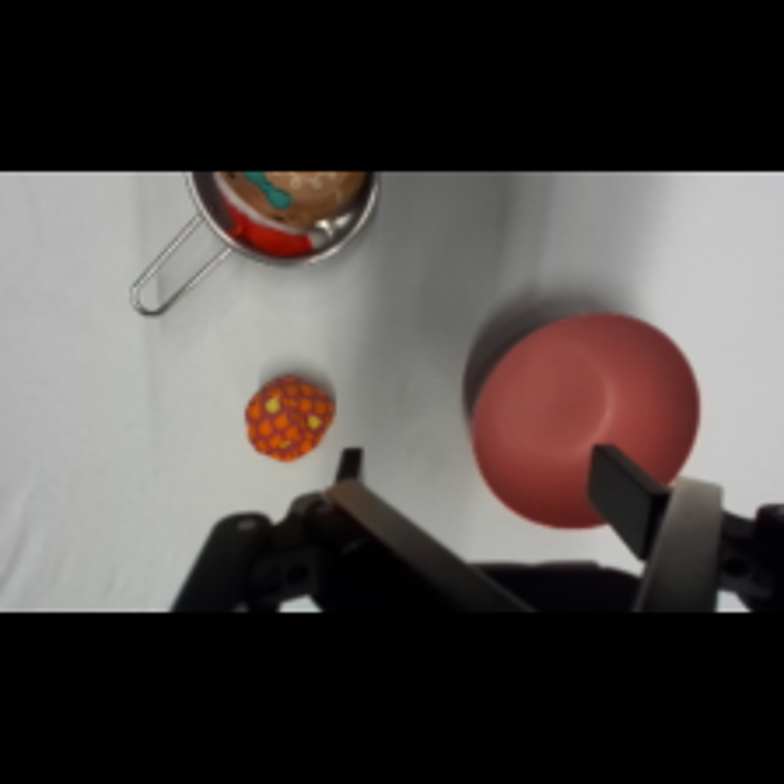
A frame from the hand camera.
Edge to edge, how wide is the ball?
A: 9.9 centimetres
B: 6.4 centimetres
B
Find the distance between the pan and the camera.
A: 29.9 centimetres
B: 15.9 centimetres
A
